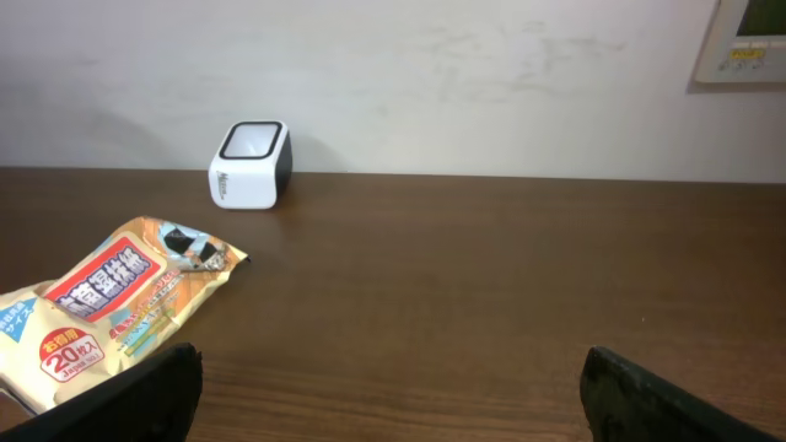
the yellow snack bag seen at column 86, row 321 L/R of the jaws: left
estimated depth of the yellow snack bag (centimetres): 29.4
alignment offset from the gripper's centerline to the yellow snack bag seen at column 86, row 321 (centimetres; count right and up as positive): (-22.7, -12.0)
